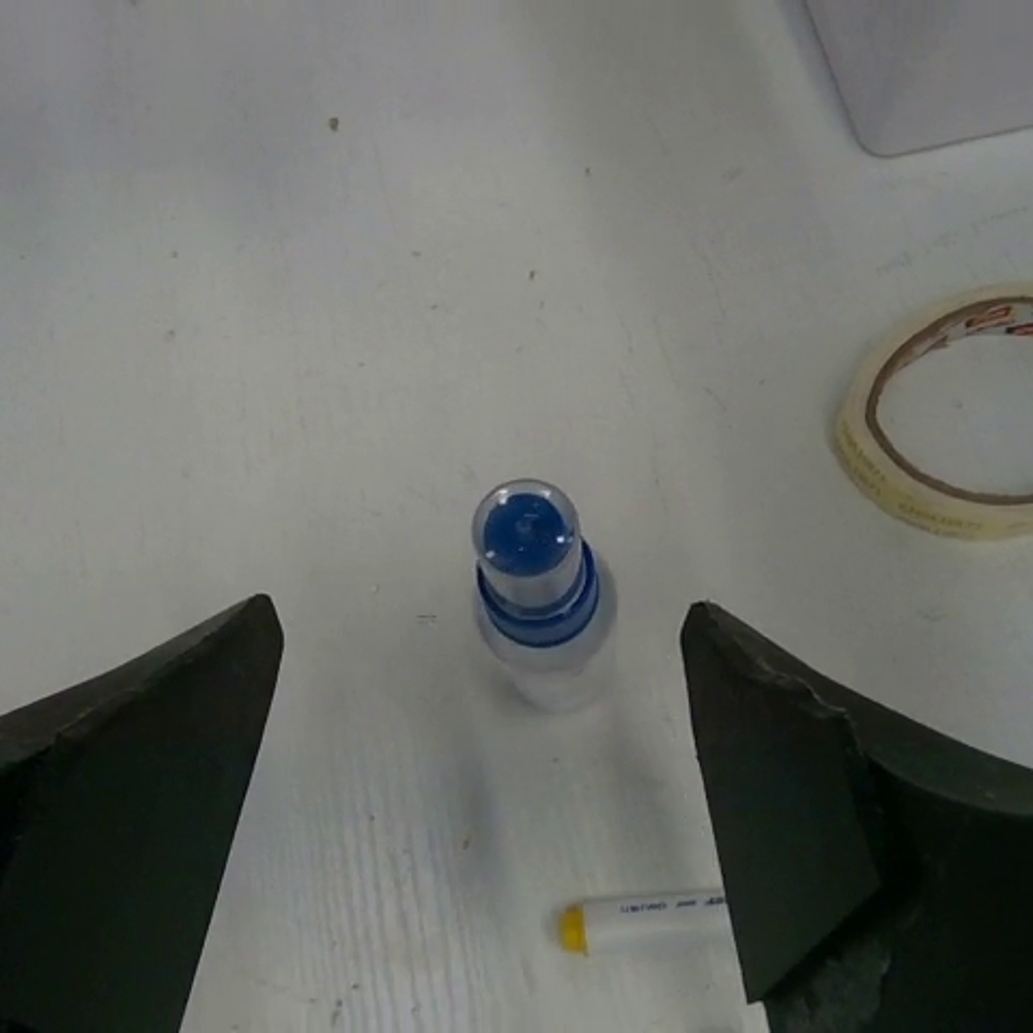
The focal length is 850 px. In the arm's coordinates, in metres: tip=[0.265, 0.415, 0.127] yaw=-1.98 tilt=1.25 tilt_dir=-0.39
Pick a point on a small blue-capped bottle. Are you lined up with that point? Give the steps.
Small blue-capped bottle: at (545, 590)
Spot straight below the gripper: (487, 640)
Offset right in the image ≈ 0.012 m
Offset up in the image ≈ 0.002 m
Image right, in the arm's axes = (cos(yaw), sin(yaw)) = (cos(-1.98), sin(-1.98)) = (-0.398, -0.917)
Image up, in the arm's axes = (-sin(yaw), cos(yaw)) = (0.917, -0.398)
Move = offset right × image right + offset up × image up = 0.012 × (-0.398, -0.917) + 0.002 × (0.917, -0.398) = (-0.003, -0.012) m
New position = tip + move = (0.265, 0.415) + (-0.003, -0.012) = (0.262, 0.403) m
Length of the move = √((-0.003)² + (-0.012)²) = 0.012 m
Lined up (within 0.02 m)? 0.012 < 0.02, so yes
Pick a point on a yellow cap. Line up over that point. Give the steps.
Yellow cap: at (573, 924)
Spot straight below the gripper: (487, 640)
Offset right in the image ≈ 0.014 m
Offset up in the image ≈ -0.058 m
Image right, in the arm's axes = (cos(yaw), sin(yaw)) = (cos(-1.98), sin(-1.98)) = (-0.398, -0.917)
Image up, in the arm's axes = (-sin(yaw), cos(yaw)) = (0.917, -0.398)
Move = offset right × image right + offset up × image up = 0.014 × (-0.398, -0.917) + (-0.058) × (0.917, -0.398) = (-0.059, 0.010) m
New position = tip + move = (0.265, 0.415) + (-0.059, 0.010) = (0.206, 0.425) m
Length of the move = √((-0.059)² + 0.010²) = 0.060 m
Lined up to begin with (within 0.02 m)? 0.060 ≥ 0.02, so no
